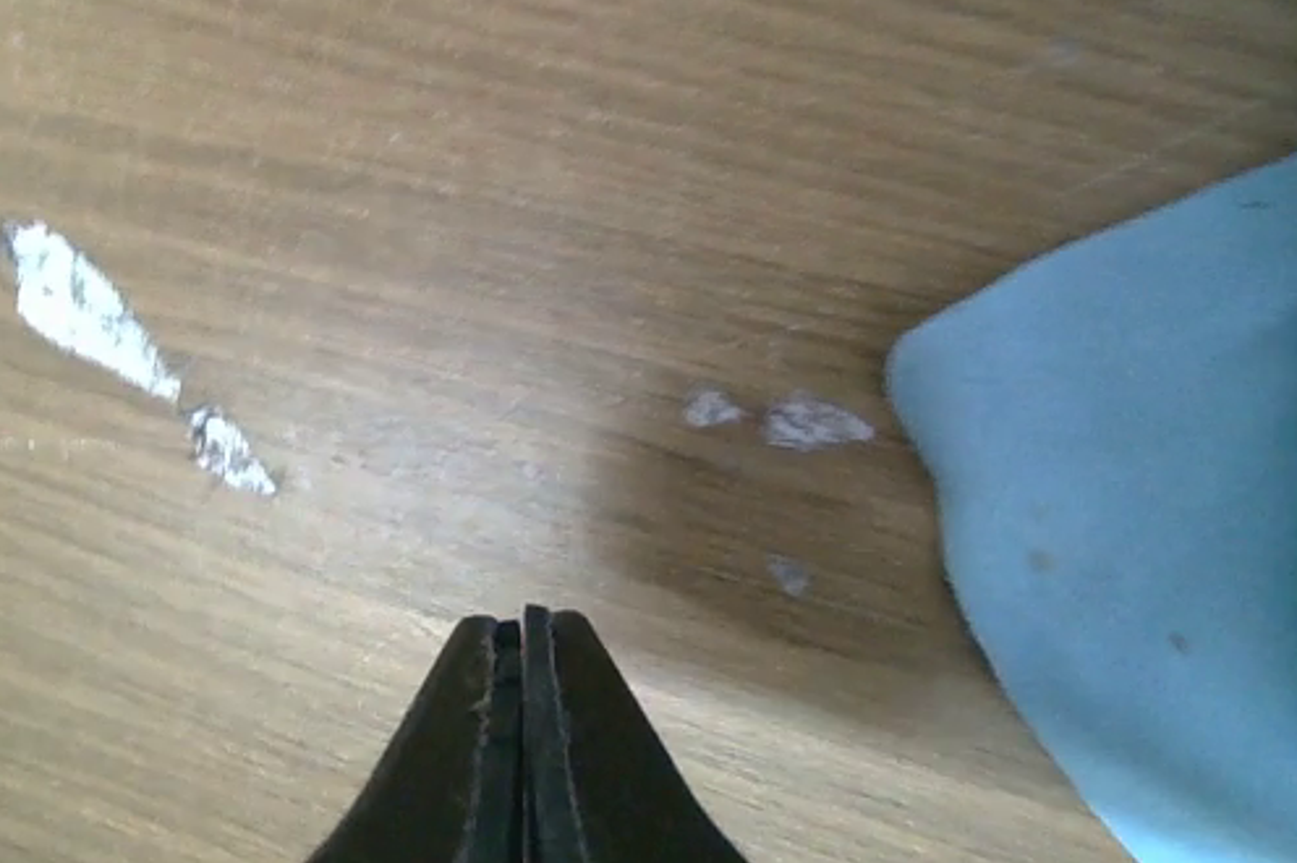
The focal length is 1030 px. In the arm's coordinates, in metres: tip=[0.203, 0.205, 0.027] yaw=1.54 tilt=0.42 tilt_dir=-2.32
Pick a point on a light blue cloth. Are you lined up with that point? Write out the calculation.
Light blue cloth: at (1128, 419)
Where the gripper would land: (580, 581)
Offset right in the image ≈ 0.052 m
Offset up in the image ≈ 0.024 m
Image right, in the arm's axes = (cos(yaw), sin(yaw)) = (cos(1.54), sin(1.54)) = (0.031, 1.000)
Image up, in the arm's axes = (-sin(yaw), cos(yaw)) = (-1.000, 0.031)
Move = offset right × image right + offset up × image up = 0.052 × (0.031, 1.000) + 0.024 × (-1.000, 0.031) = (-0.022, 0.053) m
Target = tip + move = (0.203, 0.205) + (-0.022, 0.053) = (0.181, 0.258) m
Length of the move = √((-0.022)² + 0.053²) = 0.057 m
Lined up (within 0.02 m)? 0.057 ≥ 0.02, so no
